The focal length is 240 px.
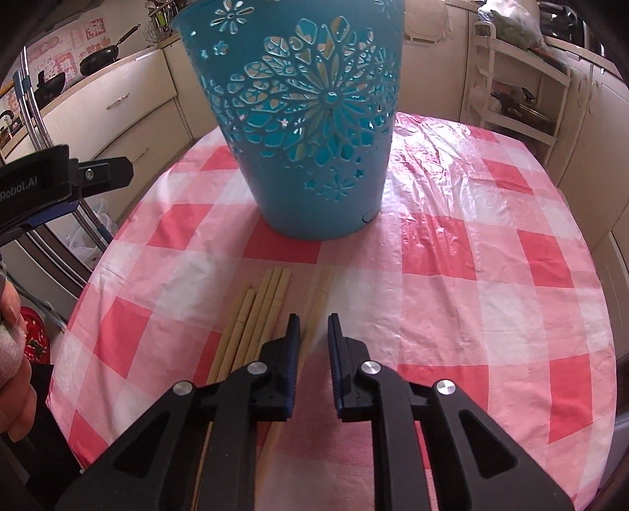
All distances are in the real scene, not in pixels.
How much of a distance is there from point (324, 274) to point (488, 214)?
0.495ft

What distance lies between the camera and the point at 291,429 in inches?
3.88

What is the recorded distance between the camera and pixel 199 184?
0.233 m

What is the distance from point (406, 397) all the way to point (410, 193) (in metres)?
0.167

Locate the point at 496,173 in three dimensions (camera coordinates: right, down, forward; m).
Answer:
(0.199, -0.098, 0.195)

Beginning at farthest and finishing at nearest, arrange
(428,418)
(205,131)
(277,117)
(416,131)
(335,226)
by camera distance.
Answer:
(205,131) > (416,131) > (335,226) > (277,117) > (428,418)

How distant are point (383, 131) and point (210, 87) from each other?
92mm

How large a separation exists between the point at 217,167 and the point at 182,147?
1307mm

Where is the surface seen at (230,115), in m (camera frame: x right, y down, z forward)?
(-0.040, -0.070, 0.094)

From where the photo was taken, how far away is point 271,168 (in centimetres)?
11.8

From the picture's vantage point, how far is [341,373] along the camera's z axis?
0.080 m

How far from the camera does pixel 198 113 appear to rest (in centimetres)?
107.2

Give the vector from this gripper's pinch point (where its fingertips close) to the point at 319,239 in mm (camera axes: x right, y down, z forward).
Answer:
(2, -53, 37)

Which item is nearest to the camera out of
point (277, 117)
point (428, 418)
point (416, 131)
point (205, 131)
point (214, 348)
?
point (428, 418)

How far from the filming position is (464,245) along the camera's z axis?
150 mm

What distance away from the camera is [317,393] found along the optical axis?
109 mm

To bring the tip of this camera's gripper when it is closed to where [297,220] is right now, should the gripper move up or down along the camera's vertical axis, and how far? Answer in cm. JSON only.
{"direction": "up", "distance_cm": 6.4}

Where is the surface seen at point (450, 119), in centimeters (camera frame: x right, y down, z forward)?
(60.2, -63.7, 80.4)

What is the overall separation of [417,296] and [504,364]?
0.233ft

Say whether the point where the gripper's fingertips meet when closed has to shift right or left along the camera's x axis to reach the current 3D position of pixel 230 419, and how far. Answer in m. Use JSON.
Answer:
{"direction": "left", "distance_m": 0.024}

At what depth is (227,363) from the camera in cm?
12.2

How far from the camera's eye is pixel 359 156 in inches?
4.58

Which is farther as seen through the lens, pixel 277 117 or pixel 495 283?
pixel 495 283

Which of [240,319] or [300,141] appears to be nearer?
[300,141]

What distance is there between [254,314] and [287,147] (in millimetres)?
94

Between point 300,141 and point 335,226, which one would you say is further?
point 335,226

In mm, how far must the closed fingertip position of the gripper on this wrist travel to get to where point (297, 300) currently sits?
23
